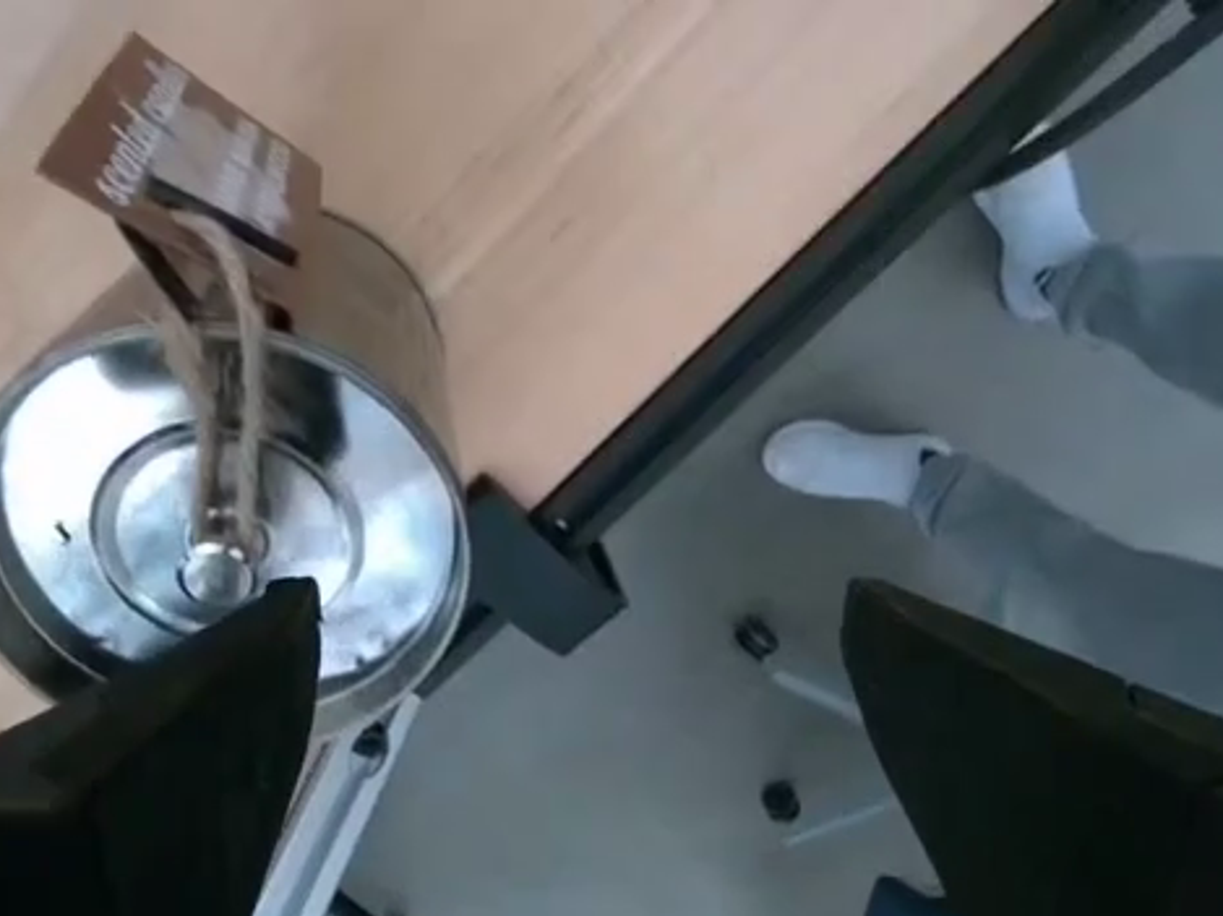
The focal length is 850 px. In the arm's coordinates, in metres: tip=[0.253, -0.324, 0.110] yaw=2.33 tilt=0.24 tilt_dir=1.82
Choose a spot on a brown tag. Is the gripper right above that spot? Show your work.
Brown tag: at (157, 147)
Where the gripper would land: (461, 351)
Offset right in the picture ~ -0.050 m
Offset up in the picture ~ 0.056 m
Picture right, in the arm's axes = (cos(yaw), sin(yaw)) = (cos(2.33), sin(2.33)) = (-0.688, 0.725)
Picture up, in the arm's axes = (-sin(yaw), cos(yaw)) = (-0.725, -0.688)
Move = offset right * picture right + offset up * picture up = -0.050 * (-0.688, 0.725) + 0.056 * (-0.725, -0.688) = (-0.006, -0.075) m
New position = tip + move = (0.253, -0.324) + (-0.006, -0.075) = (0.247, -0.399) m
Distance to move = sqrt((-0.006)**2 + (-0.075)**2) = 0.075 m
Lined up (within 0.02 m)? 0.075 >= 0.02, so no
